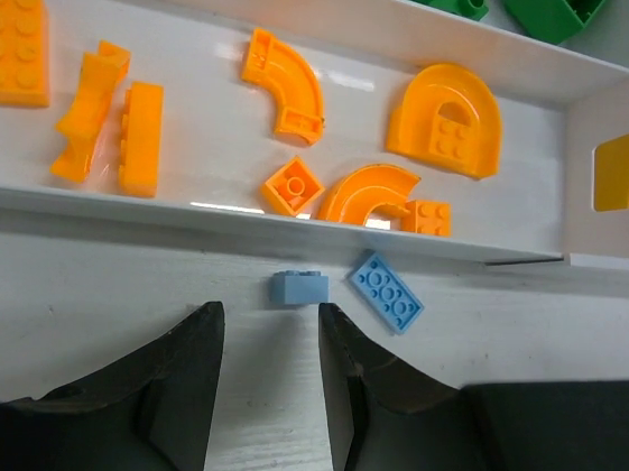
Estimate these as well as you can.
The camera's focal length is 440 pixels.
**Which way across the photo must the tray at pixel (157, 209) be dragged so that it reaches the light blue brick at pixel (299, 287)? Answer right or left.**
Right.

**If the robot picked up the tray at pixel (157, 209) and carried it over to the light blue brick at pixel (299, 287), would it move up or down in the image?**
Down.

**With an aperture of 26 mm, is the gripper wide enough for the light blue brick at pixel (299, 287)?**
Yes.

